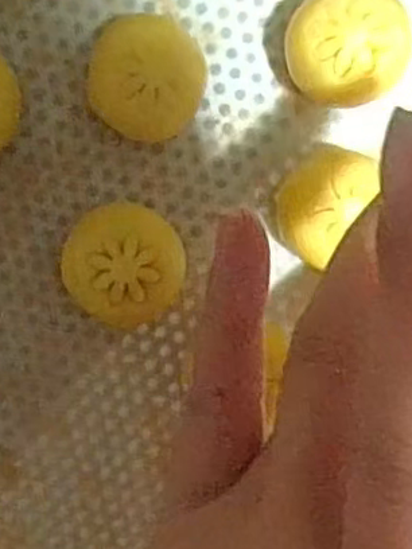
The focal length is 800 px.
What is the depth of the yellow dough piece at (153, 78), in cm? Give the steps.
Edge pixels: (146, 13), (146, 143)
Real size: about 3.0 cm
Size in pixels = 143 - 13 = 130 px
Depth = focal length * real size / size in pixels = 800 * 3.0 / 130 = 18.5 cm
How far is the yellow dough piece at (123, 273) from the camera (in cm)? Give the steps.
Edge pixels: (59, 265), (186, 265)
Real size: about 3.1 cm
Size in pixels = 186 - 59 = 127 px
Depth = focal length * real size / size in pixels = 800 * 3.1 / 127 = 19.5 cm
